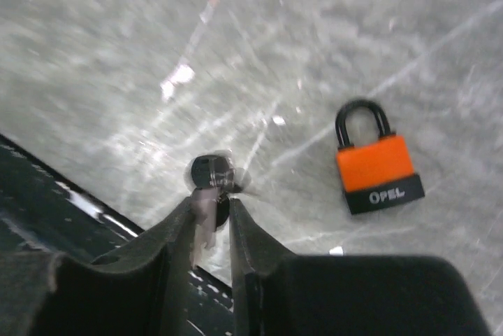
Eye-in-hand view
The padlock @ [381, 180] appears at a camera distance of 18.9cm.
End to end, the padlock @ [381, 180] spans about 7.2cm.
